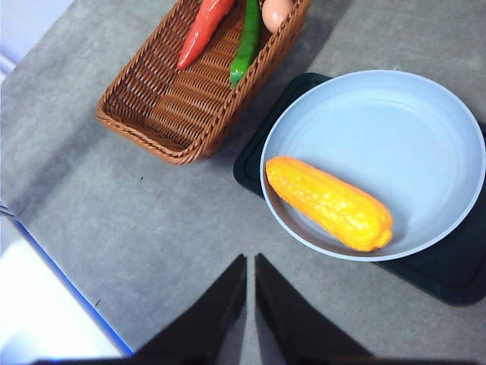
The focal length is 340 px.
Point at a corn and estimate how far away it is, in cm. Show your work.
Position in the image: (328, 201)
Edge pixels: (268, 160), (389, 241)
Size in pixels = √((389 − 268)² + (241 − 160)²) = 146 px
Real size ≈ 13.3 cm
Depth = focal length × real size / size in pixels = 340 × 13.3 / 146 = 31.0 cm
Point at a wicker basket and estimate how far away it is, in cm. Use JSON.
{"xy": [183, 99], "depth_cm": 46.7}
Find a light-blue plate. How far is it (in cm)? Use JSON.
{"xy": [402, 122], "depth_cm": 34.5}
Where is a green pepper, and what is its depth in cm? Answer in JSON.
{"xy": [247, 42], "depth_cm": 42.8}
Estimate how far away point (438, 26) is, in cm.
38.7
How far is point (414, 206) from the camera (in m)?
0.308
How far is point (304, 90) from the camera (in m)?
0.410
